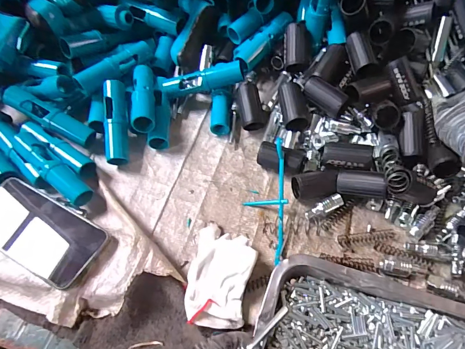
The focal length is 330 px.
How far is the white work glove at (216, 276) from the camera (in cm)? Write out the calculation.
Edges: (216, 224), (196, 325)
Physical span ≈ 12.3 cm
Span in pixels = √((216 − 196)² + (325 − 224)²) = 103 px
Depth = focal length × physical span ÷ span in pixels = 330 × 12.3 ÷ 103 = 39.4 cm
